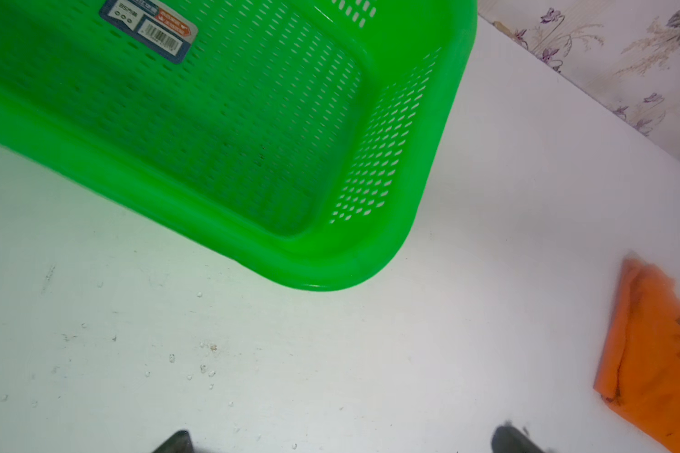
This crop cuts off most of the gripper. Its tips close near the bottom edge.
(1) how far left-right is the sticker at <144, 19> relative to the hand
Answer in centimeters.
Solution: It comes to 14.7 cm to the left.
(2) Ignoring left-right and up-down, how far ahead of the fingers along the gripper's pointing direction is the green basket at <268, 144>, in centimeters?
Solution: 20.5 cm along the approach axis.
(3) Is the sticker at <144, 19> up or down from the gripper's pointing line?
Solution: For pointing at the sticker at <144, 19>, the required vertical shift in the gripper's own frame is up.
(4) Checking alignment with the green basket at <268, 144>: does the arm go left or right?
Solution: Left, as far as I can tell.
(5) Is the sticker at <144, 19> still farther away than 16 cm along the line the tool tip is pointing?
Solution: yes
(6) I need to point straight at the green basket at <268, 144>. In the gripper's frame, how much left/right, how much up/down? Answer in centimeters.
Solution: It's 6.4 cm to the left and 6.0 cm up in the gripper's frame.
